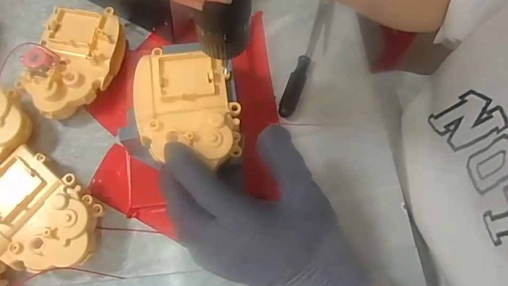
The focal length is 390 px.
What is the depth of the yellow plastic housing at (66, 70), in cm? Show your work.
Edge pixels: (63, 7), (63, 120)
Real span: about 9.7 cm
Span in the image = 120 - 7 = 113 px
Depth = focal length * real span / span in the image = 390 * 9.7 / 113 = 33.5 cm
